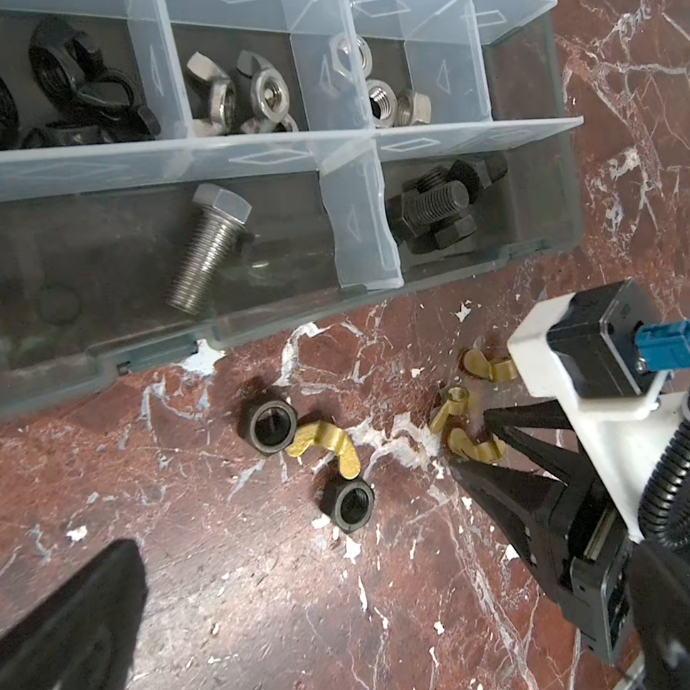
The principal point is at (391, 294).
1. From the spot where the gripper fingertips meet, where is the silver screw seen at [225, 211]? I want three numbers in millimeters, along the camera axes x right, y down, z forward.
[-67, -84, 103]
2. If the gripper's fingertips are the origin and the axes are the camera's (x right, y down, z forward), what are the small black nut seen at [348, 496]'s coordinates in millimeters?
[-21, 43, 149]
